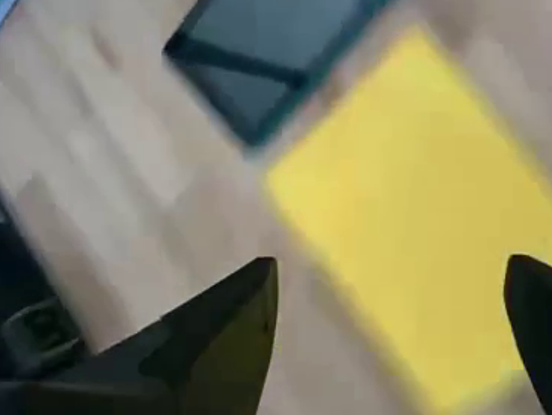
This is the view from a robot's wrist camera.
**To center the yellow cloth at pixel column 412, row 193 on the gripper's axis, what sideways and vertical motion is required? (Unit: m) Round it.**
Right 0.03 m, down 0.05 m

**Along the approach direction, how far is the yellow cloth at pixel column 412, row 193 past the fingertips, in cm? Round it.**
19 cm

